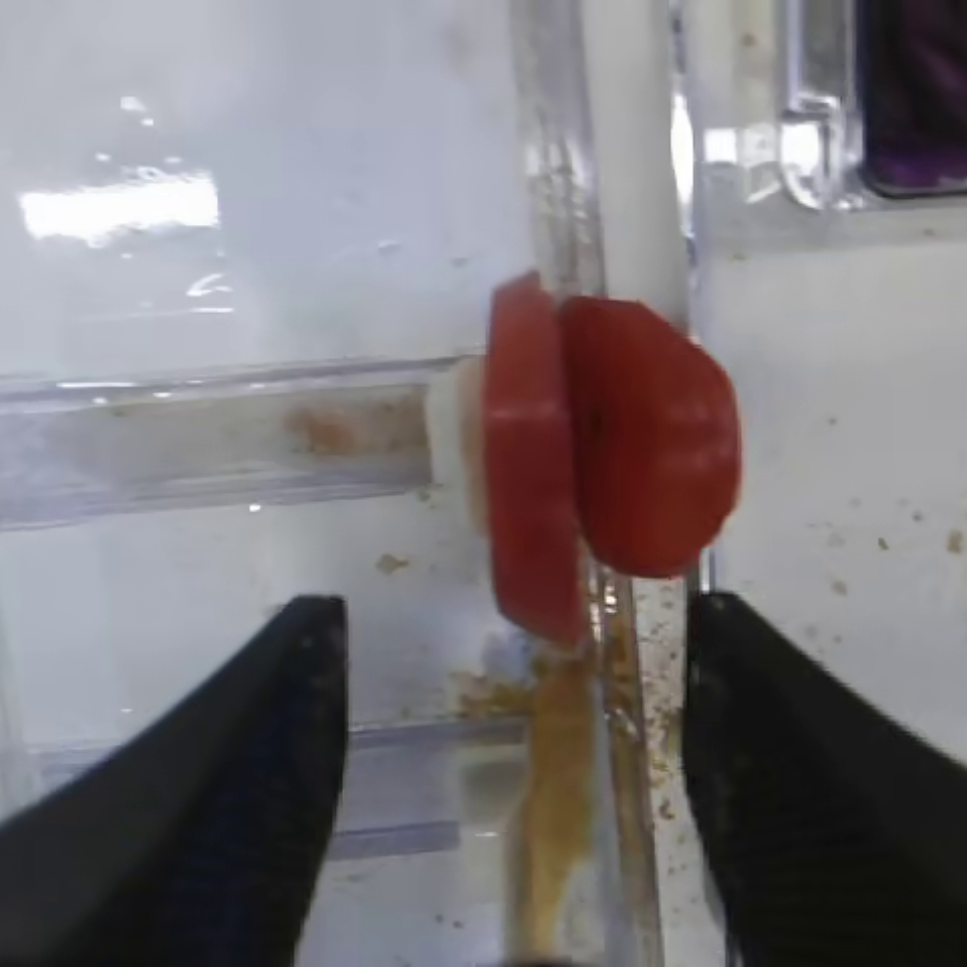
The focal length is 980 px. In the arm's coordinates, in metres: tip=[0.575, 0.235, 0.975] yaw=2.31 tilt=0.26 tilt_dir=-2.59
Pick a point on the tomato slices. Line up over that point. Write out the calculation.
Tomato slices: at (609, 454)
Spot straight below the gripper: (493, 530)
Gap right in the picture ≈ 0.024 m
Gap up in the picture ≈ 0.015 m
Picture right, in the arm's axes = (cos(yaw), sin(yaw)) = (cos(2.31), sin(2.31)) = (-0.674, 0.739)
Picture up, in the arm's axes = (-sin(yaw), cos(yaw)) = (-0.739, -0.674)
Move = gap right × picture right + gap up × picture up = 0.024 × (-0.674, 0.739) + 0.015 × (-0.739, -0.674) = (-0.027, 0.008) m
Target = tip + move = (0.575, 0.235) + (-0.027, 0.008) = (0.548, 0.243) m
Length of the move = √((-0.027)² + 0.008²) = 0.028 m
Already lined up (within 0.02 m)? 0.028 ≥ 0.02, so no
